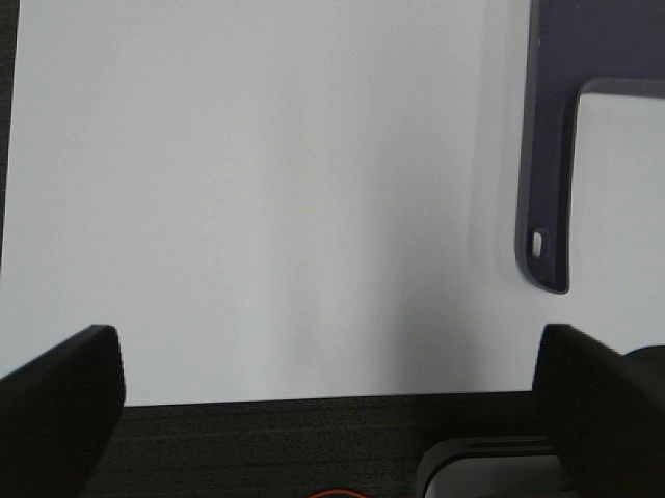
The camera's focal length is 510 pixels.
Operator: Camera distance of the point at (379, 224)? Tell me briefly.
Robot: The depth is 359 millimetres.
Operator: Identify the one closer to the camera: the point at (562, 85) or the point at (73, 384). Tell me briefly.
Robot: The point at (73, 384) is nearer.
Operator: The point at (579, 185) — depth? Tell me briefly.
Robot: Its depth is about 354 millimetres.
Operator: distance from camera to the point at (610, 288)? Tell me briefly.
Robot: 342 millimetres or so.
